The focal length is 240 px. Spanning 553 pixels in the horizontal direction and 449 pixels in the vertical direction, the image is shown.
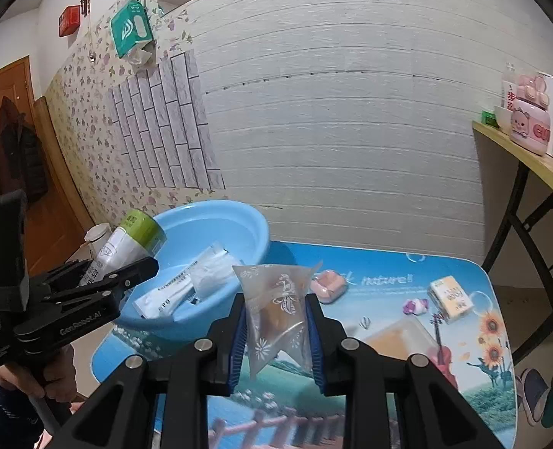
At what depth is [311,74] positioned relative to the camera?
0.590 m

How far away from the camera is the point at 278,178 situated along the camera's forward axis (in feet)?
2.767

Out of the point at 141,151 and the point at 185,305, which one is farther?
the point at 141,151

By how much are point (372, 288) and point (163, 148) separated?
3.317ft

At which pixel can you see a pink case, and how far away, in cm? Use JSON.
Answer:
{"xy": [330, 284], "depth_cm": 29.2}

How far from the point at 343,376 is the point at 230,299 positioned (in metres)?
0.166

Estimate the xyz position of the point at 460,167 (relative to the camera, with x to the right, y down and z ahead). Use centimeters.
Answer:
(58.3, -19.1, 56.1)

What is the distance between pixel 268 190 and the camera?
887mm

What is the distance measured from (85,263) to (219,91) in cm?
73.6

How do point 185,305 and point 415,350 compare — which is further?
point 185,305

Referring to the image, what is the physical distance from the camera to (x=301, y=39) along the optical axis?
528 millimetres

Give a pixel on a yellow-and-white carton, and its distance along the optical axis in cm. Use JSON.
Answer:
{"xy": [450, 298], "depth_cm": 23.7}

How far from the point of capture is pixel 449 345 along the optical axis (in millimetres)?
201

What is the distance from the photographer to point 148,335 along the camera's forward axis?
0.902 ft

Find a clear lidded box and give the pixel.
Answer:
(400, 338)

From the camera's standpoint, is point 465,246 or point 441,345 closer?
point 441,345

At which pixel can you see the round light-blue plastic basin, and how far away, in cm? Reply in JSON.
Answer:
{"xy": [213, 229], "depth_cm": 38.9}

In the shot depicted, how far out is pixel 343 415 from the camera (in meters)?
0.167

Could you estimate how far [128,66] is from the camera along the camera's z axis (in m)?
0.727

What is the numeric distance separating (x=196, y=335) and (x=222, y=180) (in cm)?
77.6

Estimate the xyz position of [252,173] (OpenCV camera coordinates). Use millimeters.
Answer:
(-91, -192, 869)
